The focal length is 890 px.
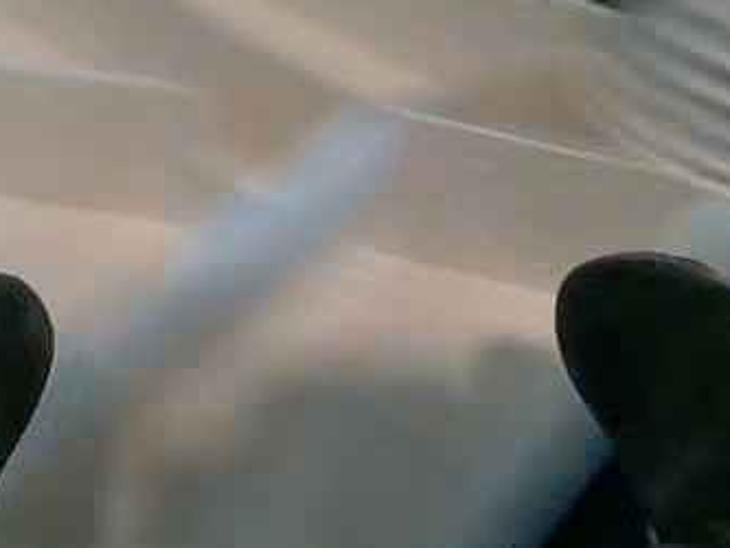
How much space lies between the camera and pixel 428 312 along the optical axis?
5.98 inches

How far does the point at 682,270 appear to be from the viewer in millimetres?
94

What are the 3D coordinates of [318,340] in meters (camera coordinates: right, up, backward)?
(-0.008, -0.011, -0.147)

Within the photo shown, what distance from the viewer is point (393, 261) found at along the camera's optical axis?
0.157 m

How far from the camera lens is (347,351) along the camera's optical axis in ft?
0.479

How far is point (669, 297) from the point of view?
0.298ft

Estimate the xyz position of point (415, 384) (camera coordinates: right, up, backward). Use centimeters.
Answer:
(0.7, -1.7, -14.3)

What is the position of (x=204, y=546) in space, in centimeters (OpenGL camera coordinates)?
(-2.2, -3.8, -12.3)

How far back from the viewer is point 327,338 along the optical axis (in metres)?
0.147

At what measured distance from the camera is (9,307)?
8.5 cm

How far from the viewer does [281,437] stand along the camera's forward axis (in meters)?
0.135

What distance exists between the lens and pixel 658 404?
0.285 feet
